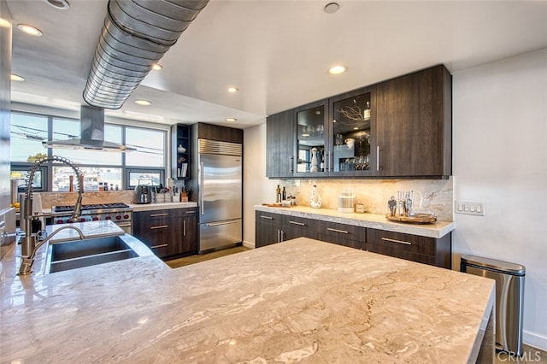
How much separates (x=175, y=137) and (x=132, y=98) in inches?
58.6

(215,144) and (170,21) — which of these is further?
(215,144)

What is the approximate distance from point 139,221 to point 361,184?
10.4 feet

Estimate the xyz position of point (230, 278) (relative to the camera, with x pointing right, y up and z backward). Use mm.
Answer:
(-179, -399, -1054)

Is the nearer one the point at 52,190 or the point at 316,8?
the point at 316,8

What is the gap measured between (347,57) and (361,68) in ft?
0.92

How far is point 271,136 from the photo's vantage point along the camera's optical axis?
380 centimetres

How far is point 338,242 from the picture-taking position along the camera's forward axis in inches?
104

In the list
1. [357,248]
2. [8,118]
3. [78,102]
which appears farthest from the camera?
[78,102]

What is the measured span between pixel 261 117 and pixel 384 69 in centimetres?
210

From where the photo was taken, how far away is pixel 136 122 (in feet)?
14.4

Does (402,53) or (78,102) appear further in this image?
(78,102)

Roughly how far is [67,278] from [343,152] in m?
2.60

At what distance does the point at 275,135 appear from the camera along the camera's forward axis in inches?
147

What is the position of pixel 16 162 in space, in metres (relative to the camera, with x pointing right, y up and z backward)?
(-3.42, 0.26, -3.38)

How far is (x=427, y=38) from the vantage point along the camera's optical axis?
69.1 inches

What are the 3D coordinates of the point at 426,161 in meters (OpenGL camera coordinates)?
(1.36, 0.19, -2.25)

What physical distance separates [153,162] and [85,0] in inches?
138

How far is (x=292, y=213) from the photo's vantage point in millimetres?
3139

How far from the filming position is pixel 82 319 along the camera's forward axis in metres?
0.72

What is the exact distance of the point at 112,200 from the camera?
4.06 m

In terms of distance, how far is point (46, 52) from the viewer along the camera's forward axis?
195cm

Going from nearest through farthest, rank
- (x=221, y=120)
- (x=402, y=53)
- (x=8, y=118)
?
(x=8, y=118) < (x=402, y=53) < (x=221, y=120)
